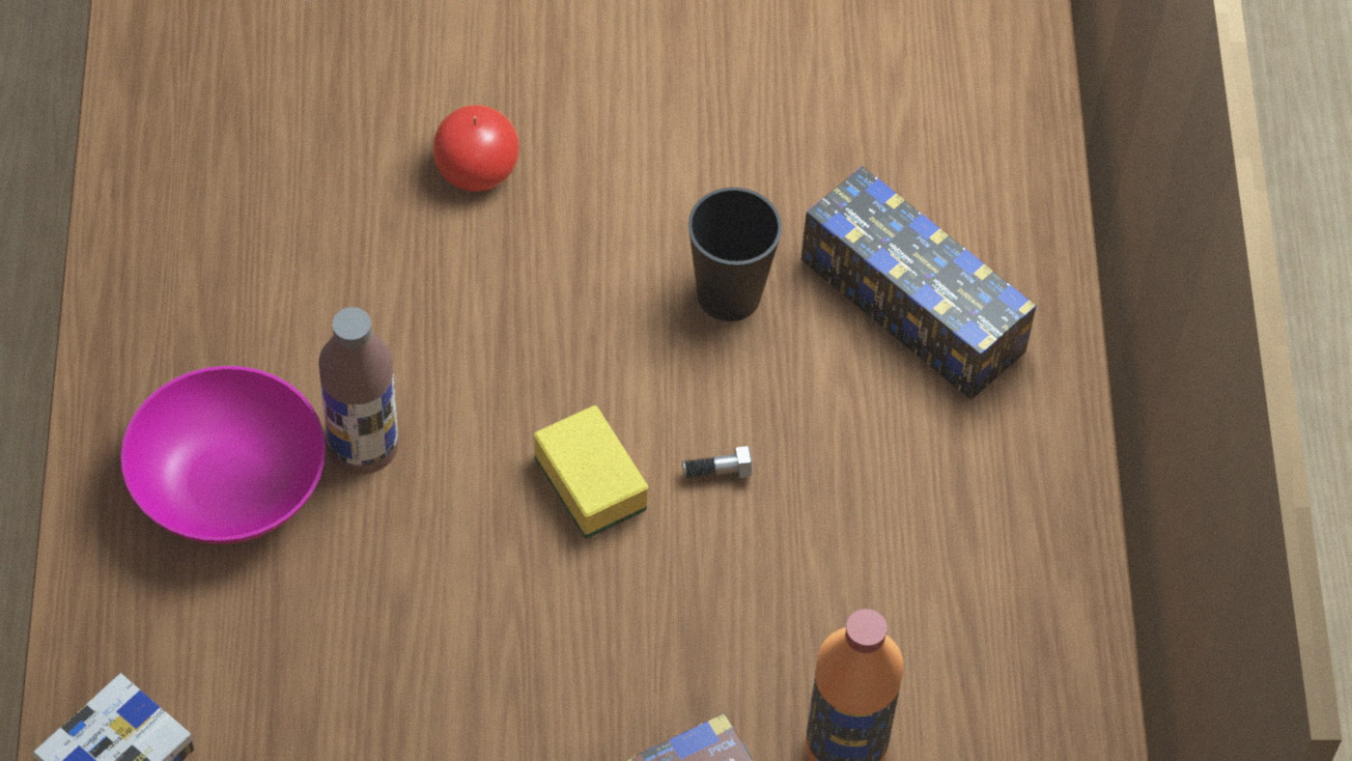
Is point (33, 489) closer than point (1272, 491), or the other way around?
point (1272, 491)

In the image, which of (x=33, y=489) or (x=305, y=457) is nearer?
(x=305, y=457)

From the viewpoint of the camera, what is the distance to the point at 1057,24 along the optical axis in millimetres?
2983

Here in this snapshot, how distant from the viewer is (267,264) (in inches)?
110.90

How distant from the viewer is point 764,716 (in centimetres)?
260.5

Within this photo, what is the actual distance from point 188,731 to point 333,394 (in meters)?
0.287

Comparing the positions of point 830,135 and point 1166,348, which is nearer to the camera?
point 1166,348

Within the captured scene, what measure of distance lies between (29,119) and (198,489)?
110.0 cm

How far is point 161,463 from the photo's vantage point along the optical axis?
2.696 m

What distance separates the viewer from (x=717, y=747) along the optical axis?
250.5 centimetres

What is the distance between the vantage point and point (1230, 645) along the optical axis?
7.821ft

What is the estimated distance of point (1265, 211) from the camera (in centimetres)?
235.1

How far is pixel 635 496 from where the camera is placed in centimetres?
267.0

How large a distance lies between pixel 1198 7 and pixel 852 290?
436 millimetres

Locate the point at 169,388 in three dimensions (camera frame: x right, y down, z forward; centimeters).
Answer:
(-41.3, 0.7, 269.5)

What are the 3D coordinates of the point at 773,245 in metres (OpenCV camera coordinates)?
(0.080, -0.111, 2.718)

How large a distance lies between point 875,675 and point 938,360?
1.313 ft
